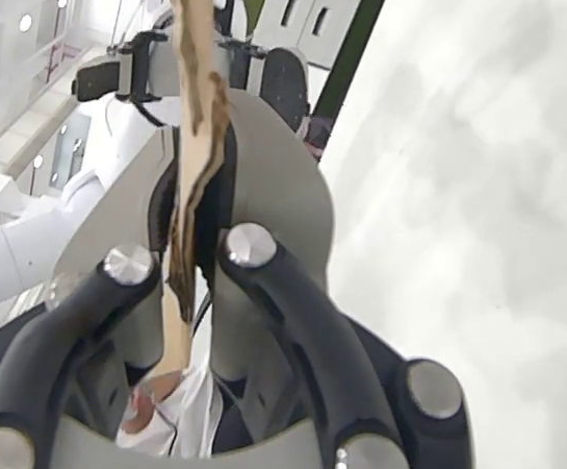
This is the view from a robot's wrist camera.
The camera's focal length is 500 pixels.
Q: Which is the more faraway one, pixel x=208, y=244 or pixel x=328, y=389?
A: Pixel x=208, y=244.
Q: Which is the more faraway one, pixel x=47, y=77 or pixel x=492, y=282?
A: Pixel x=47, y=77.
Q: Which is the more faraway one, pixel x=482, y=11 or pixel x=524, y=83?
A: Pixel x=482, y=11.
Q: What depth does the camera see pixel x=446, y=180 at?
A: 15.7 in.
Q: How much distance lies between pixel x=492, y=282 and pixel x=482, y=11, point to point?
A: 8.3 in.
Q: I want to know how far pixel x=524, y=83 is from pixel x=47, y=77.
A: 293.2 in.
